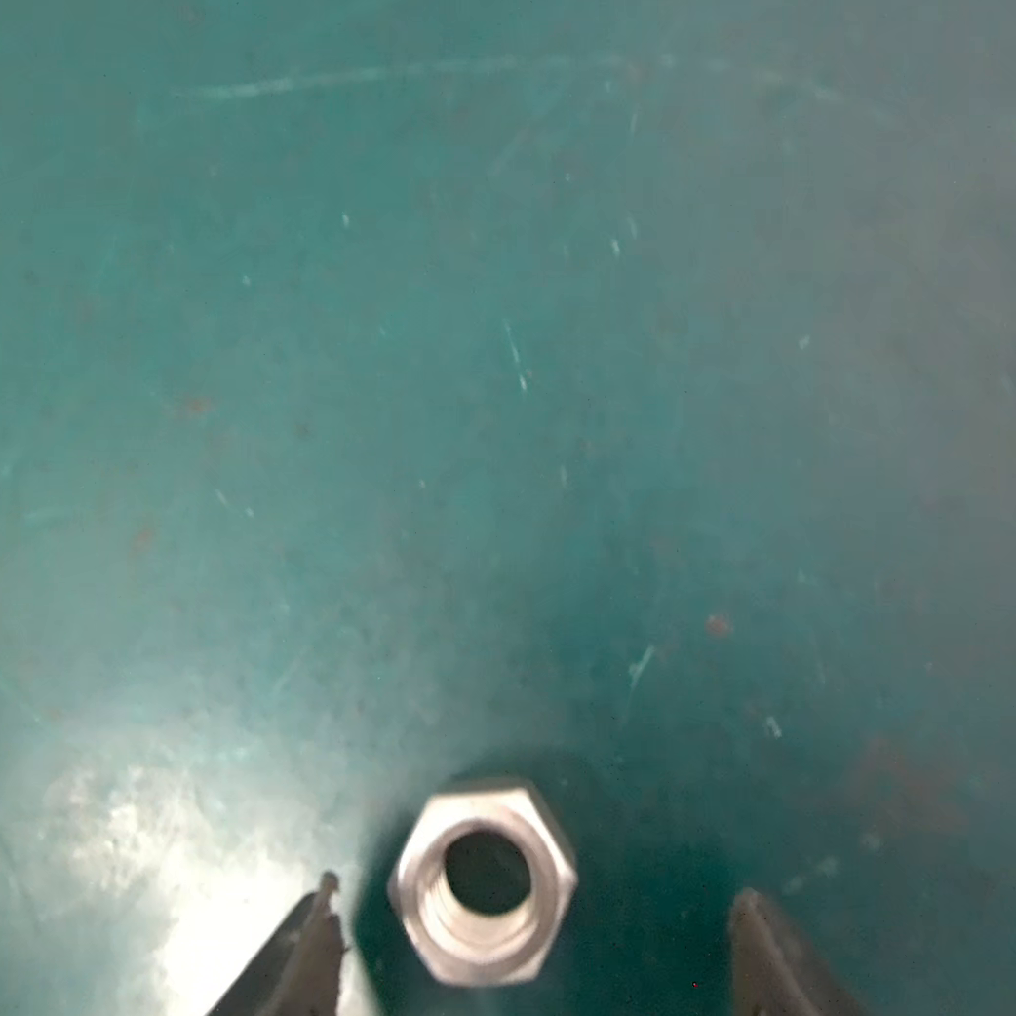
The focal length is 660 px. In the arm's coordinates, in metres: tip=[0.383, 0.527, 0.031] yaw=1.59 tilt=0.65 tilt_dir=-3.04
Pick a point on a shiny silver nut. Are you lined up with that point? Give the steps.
Shiny silver nut: pixel (483, 880)
Spot straight below the gripper: (515, 931)
Offset right in the picture ≈ -0.006 m
Offset up in the picture ≈ 0.004 m
Picture right, in the arm's axes = (cos(yaw), sin(yaw)) = (cos(1.59), sin(1.59)) = (-0.019, 1.000)
Picture up, in the arm's axes = (-sin(yaw), cos(yaw)) = (-1.000, -0.019)
Move = offset right · picture right + offset up · picture up = -0.006 · (-0.019, 1.000) + 0.004 · (-1.000, -0.019) = (-0.004, -0.006) m
Goal = tip + move = (0.383, 0.527) + (-0.004, -0.006) = (0.379, 0.521) m
Distance to move = √((-0.004)² + (-0.006)²) = 0.007 m
Lined up (within 0.02 m)? 0.007 < 0.02, so yes
